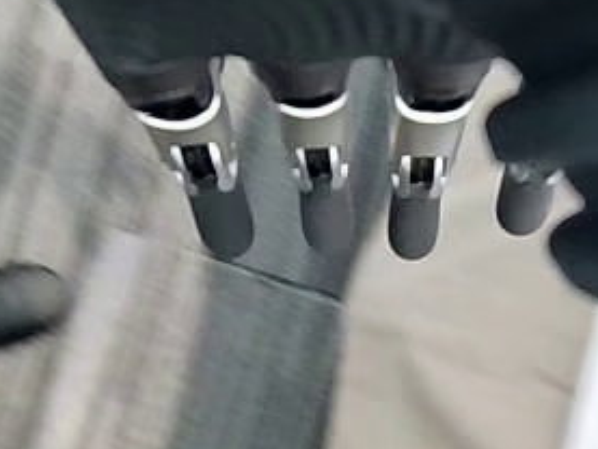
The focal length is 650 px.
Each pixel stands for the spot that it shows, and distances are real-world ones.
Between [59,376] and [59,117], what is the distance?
0.698 ft

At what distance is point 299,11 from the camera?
0.082 metres

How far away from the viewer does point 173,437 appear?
0.572 metres

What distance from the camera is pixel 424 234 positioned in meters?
0.163

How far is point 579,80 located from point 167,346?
1.801ft

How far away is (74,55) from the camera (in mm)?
569

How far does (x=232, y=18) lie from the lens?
0.282 ft

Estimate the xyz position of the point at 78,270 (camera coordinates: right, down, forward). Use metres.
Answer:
(-0.181, 0.040, 0.557)

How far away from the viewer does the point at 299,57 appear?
0.092 meters

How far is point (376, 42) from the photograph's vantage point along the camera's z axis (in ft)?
0.281

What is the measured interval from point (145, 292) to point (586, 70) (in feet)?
1.784

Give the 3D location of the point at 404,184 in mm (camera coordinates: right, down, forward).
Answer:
(25, -9, 154)

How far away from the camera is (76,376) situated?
55.3 centimetres

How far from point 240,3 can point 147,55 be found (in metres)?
0.021

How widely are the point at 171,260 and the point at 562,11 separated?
54.3 cm

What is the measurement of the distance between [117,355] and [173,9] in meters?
0.517

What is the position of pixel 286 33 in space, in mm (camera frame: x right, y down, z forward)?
(-1, -24, 87)

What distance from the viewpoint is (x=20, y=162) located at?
1.807 feet
